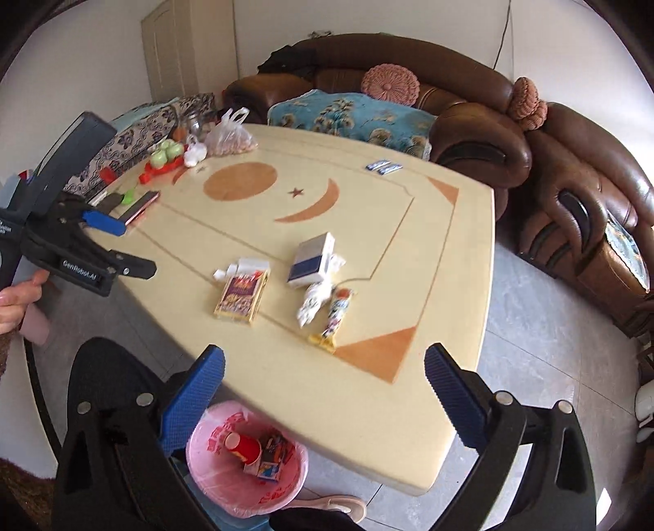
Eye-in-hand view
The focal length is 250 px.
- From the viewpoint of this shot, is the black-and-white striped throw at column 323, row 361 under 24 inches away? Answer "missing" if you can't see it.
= missing
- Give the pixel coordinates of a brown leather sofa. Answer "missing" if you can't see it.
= column 482, row 135
